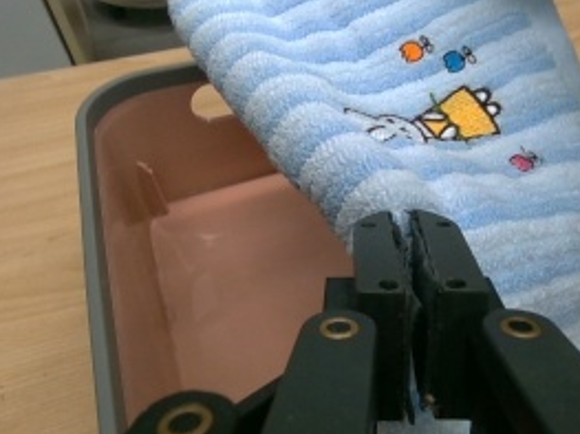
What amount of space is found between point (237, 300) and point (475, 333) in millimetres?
204

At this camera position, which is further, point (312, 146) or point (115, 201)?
point (115, 201)

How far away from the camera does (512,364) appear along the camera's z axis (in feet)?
0.192

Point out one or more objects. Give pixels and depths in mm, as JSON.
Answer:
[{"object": "towel", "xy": [437, 104], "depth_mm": 169}, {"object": "tray", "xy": [173, 247], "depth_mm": 295}]

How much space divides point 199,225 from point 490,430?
0.832 feet

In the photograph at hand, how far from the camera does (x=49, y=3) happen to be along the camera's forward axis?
1.249m

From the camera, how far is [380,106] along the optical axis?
0.170 metres

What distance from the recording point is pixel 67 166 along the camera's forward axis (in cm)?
36.0

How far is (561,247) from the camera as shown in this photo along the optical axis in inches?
5.74

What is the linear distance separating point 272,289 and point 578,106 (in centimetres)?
17.6

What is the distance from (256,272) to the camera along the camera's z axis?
10.97 inches

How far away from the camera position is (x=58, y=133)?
38.8 centimetres

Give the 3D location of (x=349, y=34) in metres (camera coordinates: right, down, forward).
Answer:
(0.023, -0.070, 0.184)

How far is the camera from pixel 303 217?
306mm

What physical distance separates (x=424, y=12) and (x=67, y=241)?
0.246m

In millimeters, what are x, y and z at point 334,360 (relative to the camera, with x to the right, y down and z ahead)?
(6, 19, 62)

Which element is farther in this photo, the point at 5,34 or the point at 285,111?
the point at 5,34

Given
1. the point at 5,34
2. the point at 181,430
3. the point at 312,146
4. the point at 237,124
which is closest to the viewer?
the point at 181,430
